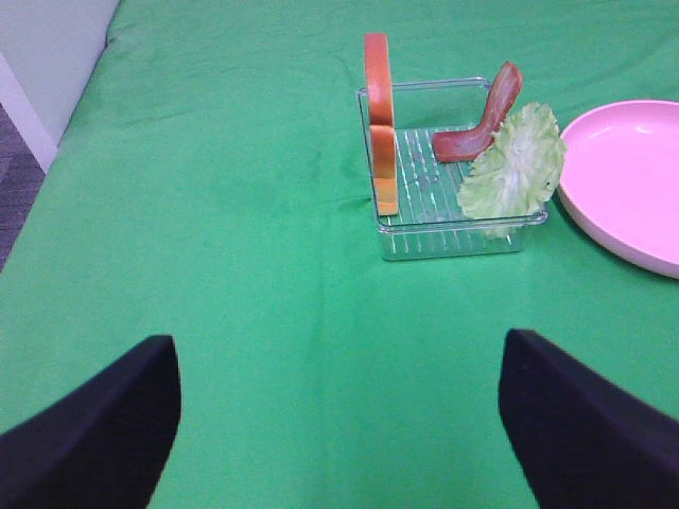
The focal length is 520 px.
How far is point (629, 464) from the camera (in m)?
0.073
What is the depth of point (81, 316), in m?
0.419
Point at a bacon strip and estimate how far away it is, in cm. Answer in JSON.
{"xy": [453, 145], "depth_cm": 53.0}
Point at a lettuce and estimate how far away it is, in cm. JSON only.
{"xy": [515, 175], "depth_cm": 45.4}
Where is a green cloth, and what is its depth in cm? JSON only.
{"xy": [202, 214], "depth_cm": 48.7}
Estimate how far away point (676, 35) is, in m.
0.663
